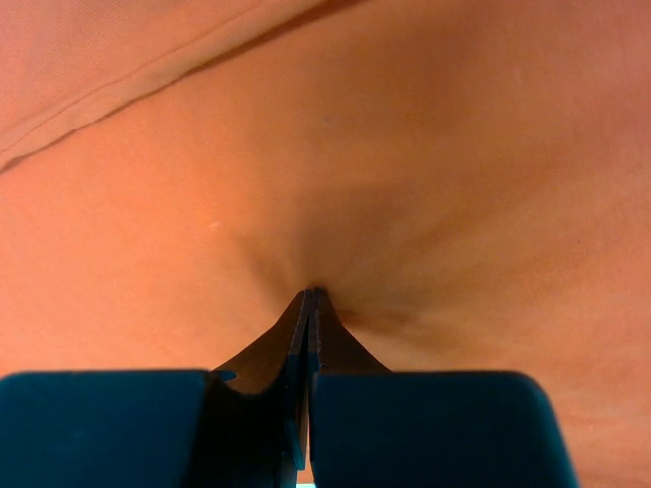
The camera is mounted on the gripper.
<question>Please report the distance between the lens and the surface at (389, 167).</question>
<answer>Roughly 116 mm.</answer>
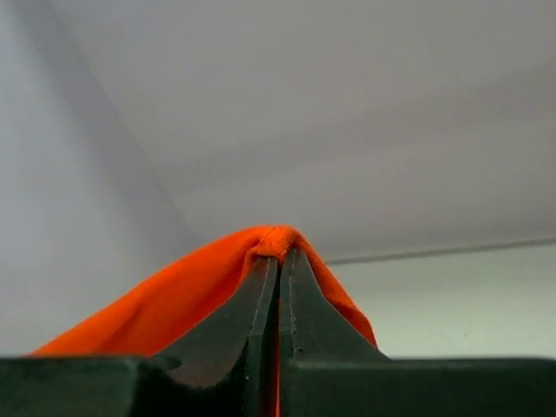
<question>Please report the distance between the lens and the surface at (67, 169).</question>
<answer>Roughly 1036 mm.</answer>
